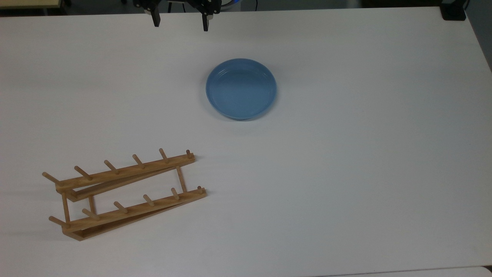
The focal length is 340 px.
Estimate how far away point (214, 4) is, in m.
0.59
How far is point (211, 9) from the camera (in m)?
0.60
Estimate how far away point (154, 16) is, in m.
0.62
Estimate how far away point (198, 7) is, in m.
0.60
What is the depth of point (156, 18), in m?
0.63
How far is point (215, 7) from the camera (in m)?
0.59
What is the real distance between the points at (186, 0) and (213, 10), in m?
0.05
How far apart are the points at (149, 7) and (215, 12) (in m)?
0.12
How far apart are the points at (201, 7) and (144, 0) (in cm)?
10.4
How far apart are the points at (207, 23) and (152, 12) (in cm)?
9.9
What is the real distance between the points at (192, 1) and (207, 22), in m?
0.06
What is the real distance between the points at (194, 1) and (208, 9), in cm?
3.1
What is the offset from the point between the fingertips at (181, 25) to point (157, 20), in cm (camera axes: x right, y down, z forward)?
-4.4, -0.5, -1.0
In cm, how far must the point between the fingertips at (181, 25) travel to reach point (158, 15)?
4.6
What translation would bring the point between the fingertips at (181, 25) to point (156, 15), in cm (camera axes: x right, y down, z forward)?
-4.3, -1.3, -1.6
